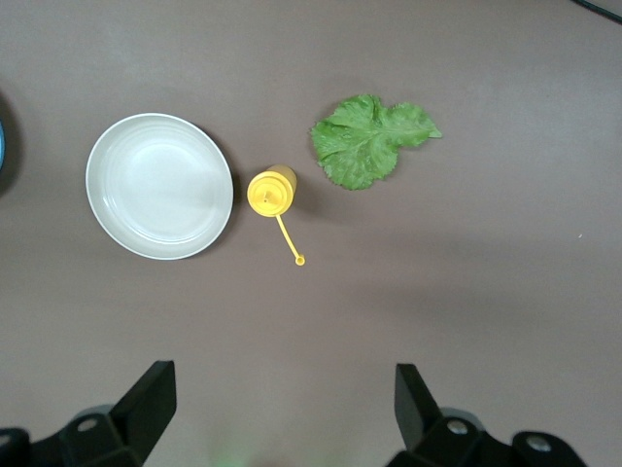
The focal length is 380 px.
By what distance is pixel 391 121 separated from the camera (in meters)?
0.498

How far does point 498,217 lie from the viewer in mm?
539

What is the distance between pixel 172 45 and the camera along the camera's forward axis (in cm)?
48.2

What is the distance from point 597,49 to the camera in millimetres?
484

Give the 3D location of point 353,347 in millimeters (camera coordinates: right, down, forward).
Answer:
(62, 177, 590)

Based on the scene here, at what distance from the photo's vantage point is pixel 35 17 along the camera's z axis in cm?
47.4

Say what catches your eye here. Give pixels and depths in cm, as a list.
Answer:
- brown worktop (486,272): 55.9 cm

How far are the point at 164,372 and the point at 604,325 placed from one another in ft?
2.226

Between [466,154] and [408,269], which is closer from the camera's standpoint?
[466,154]

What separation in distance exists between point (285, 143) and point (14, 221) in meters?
0.410

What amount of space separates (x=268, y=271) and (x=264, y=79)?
0.268 metres

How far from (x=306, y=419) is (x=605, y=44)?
0.692 m

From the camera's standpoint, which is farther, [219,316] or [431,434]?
[219,316]

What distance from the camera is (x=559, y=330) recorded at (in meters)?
0.583

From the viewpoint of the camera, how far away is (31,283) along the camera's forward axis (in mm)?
563

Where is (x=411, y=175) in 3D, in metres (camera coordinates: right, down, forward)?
(0.137, -0.083, 0.525)

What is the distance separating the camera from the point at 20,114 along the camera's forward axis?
0.503 meters

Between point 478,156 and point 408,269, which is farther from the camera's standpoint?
point 408,269
